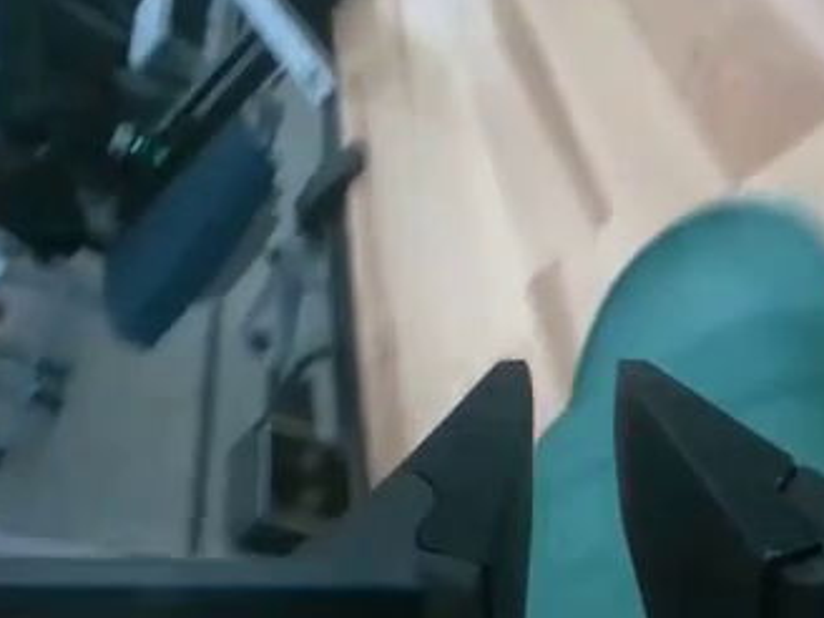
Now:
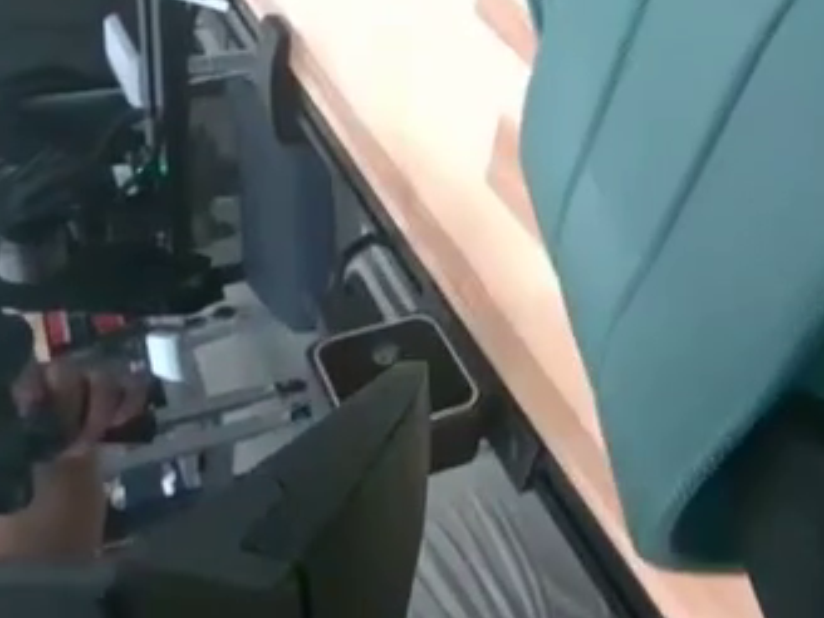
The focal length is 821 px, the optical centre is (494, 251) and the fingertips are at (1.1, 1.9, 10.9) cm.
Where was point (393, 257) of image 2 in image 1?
[335, 379]
